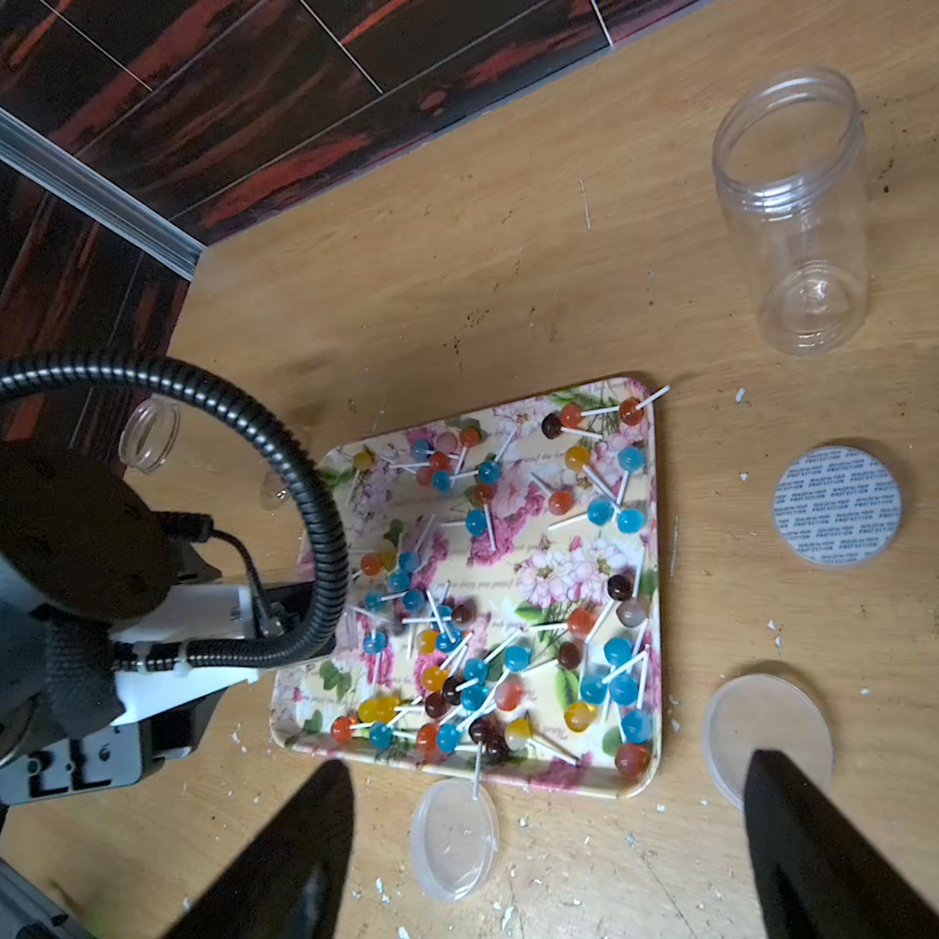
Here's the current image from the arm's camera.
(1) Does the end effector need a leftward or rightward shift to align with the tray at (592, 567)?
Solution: Right!
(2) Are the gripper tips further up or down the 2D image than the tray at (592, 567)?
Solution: In the 2D image, the gripper tips appear further down.
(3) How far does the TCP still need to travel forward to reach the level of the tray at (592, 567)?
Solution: Roughly 19.5cm ahead of the tips.
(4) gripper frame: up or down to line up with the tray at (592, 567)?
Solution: Go down.
